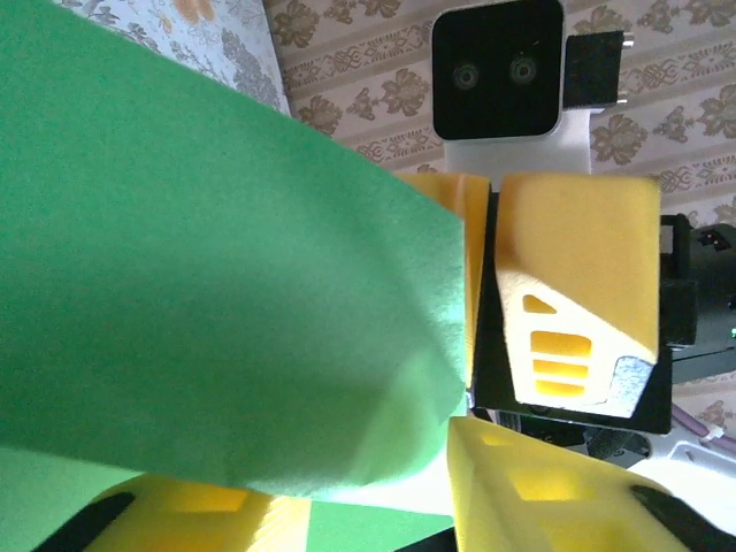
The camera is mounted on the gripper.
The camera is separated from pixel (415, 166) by 662 mm.
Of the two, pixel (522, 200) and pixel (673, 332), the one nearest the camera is pixel (522, 200).
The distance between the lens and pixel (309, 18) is 663 mm.
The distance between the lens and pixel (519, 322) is 76 mm.
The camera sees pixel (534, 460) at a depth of 71 mm.
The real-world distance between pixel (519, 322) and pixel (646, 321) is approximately 20 mm.
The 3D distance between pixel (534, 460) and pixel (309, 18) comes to 731 mm.
